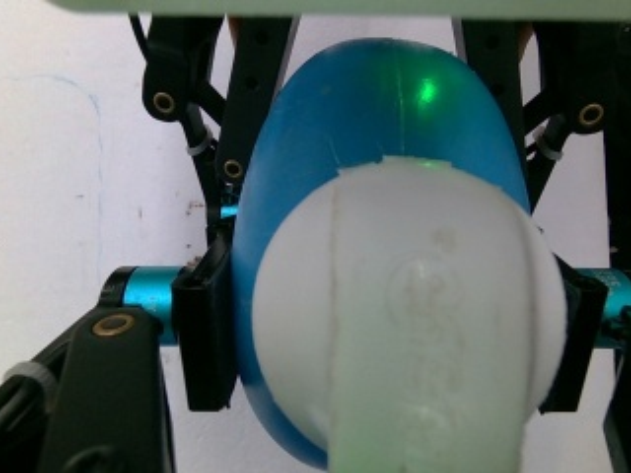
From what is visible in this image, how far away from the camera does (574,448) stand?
0.781ft

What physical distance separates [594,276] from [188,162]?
0.747 feet

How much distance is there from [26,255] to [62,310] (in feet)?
0.134

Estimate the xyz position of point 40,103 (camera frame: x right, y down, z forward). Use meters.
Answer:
(-0.171, -0.083, 0.272)

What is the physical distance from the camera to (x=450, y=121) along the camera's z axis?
79 mm

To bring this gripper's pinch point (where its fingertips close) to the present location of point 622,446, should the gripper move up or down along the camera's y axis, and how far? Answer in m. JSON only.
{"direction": "down", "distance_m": 0.027}

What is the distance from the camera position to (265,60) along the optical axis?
131mm

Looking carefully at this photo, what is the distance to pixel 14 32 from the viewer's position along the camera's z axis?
275 millimetres

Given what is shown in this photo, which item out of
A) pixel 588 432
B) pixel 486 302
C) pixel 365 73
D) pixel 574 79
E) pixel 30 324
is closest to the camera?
pixel 486 302

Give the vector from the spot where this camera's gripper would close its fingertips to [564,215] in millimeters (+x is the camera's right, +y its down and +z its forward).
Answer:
(131, -20, 130)

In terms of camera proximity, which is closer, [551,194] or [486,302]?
[486,302]

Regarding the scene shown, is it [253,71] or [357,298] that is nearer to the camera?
[357,298]

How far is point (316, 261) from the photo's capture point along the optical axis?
0.061 meters

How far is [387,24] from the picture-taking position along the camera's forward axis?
25.6cm

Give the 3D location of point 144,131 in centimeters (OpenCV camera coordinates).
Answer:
(-10.4, -6.5, 26.5)

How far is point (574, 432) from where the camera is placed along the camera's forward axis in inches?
9.38

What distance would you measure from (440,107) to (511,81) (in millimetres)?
64

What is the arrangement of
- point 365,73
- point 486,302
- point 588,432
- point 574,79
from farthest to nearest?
point 588,432
point 574,79
point 365,73
point 486,302

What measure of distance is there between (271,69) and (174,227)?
0.154m

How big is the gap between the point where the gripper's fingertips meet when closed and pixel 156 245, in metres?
0.184

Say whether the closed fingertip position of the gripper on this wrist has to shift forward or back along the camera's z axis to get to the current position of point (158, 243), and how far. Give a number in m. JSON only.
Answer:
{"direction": "forward", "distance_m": 0.148}

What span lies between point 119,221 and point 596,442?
30.9 centimetres

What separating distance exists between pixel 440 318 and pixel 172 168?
23.9cm

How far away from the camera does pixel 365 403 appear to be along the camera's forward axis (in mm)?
53

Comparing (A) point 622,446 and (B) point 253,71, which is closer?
(A) point 622,446

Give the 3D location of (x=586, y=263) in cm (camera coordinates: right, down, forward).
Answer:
(15.7, 1.5, 24.1)

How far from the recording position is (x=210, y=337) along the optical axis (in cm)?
8.2
